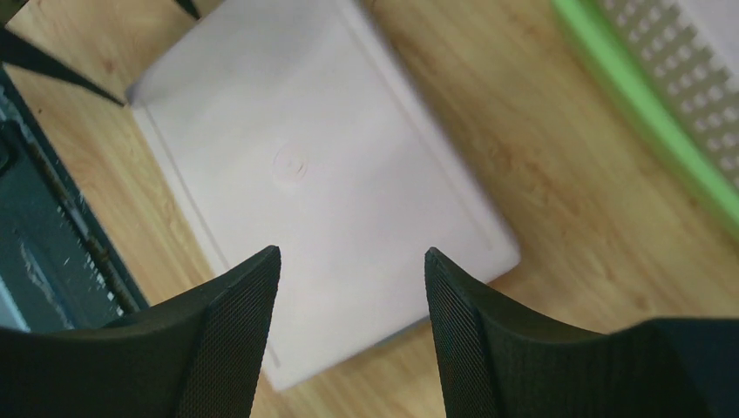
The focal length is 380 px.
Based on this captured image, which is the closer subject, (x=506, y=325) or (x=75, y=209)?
(x=506, y=325)

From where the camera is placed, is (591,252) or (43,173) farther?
(43,173)

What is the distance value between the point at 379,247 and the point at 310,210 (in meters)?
0.053

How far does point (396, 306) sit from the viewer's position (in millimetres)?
239

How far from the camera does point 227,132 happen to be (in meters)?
0.271

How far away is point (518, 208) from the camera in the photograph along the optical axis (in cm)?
30.0

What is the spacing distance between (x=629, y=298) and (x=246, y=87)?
0.324 m

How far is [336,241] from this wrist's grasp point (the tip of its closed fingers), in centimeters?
10.1

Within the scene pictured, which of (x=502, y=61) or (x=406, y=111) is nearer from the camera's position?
(x=406, y=111)

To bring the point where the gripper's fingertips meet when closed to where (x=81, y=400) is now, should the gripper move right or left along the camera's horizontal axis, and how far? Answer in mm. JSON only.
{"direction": "left", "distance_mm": 33}

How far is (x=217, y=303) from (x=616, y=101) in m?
0.298

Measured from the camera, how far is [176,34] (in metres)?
0.383

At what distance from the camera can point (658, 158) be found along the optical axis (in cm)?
27.3

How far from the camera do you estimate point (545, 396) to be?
5.5cm

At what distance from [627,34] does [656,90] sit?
4.6cm

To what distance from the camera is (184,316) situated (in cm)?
7.9

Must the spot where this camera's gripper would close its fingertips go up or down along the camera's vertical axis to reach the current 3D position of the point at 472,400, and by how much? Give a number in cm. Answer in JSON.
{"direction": "down", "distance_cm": 2.2}

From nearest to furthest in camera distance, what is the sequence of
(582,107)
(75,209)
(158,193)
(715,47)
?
(715,47), (582,107), (158,193), (75,209)

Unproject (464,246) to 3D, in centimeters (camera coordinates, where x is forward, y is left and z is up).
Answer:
(22.8, -6.0, -2.4)

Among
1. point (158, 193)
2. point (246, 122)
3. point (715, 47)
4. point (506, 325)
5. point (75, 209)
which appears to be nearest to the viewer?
point (506, 325)

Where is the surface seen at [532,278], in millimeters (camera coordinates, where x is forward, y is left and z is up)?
(296, -132, -57)

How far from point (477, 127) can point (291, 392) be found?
0.290m

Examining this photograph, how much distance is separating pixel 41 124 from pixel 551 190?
54.5cm

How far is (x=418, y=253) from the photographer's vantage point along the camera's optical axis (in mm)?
235

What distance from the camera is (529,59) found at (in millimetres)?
298

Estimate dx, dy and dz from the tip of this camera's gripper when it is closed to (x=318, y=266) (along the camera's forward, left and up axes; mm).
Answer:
(103, 26, -21)

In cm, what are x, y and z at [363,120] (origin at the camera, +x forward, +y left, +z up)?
(24.4, 0.1, 5.6)
